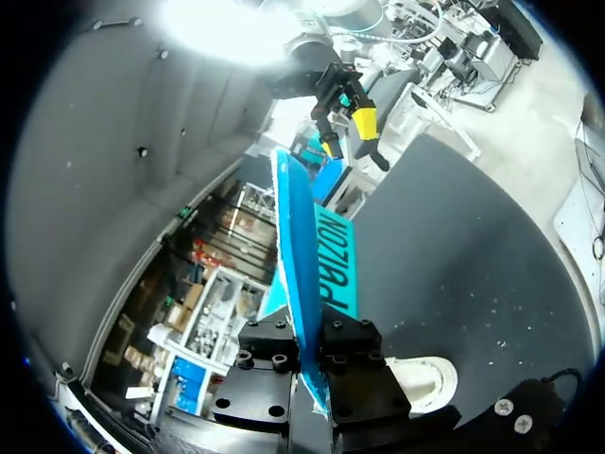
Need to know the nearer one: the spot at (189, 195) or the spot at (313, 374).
spot at (313, 374)
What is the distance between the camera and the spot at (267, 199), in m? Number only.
4.19
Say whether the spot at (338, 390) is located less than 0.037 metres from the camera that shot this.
Nope
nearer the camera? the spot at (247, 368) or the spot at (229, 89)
spot at (247, 368)
